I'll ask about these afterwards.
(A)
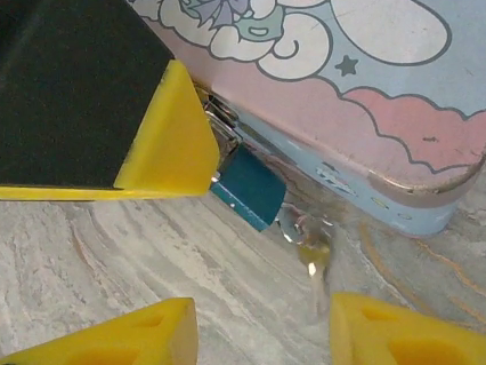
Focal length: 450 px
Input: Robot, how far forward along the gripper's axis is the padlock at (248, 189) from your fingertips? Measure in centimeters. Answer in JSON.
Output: {"result_cm": 6.4}
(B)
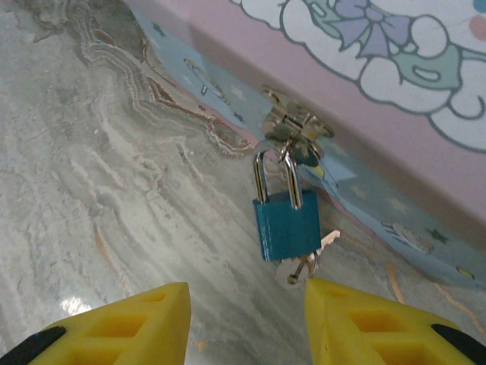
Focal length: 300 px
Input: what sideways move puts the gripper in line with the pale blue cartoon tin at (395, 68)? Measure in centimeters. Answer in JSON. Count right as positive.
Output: {"right_cm": 3.2}
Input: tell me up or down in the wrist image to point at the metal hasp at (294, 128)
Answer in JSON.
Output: {"result": "up"}
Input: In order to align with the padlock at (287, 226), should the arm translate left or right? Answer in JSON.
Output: {"result": "right"}
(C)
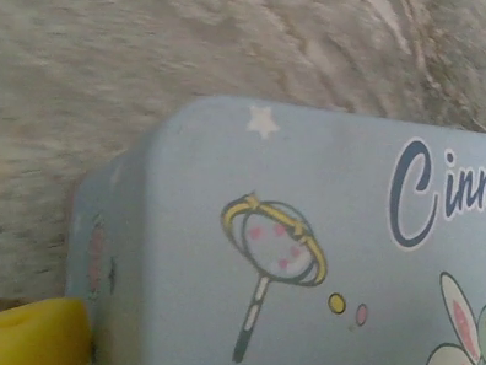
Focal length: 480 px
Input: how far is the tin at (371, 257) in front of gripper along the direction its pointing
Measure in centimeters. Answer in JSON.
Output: {"result_cm": 0.6}
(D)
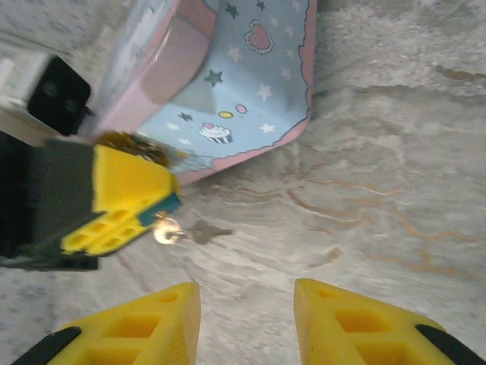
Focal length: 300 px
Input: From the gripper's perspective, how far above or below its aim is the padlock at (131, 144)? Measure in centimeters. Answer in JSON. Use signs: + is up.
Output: {"up_cm": 1.8}
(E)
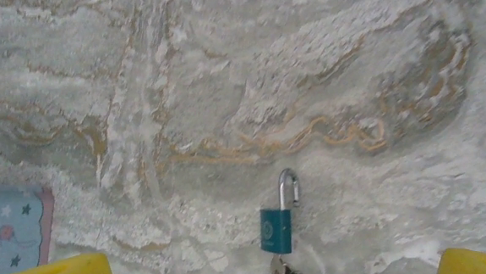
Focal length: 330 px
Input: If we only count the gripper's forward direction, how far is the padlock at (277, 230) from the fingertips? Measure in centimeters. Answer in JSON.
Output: {"result_cm": 8.3}
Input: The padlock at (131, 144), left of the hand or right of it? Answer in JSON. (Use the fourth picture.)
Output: {"result": "left"}
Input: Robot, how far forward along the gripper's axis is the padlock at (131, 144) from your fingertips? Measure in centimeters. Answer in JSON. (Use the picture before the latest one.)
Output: {"result_cm": 9.3}
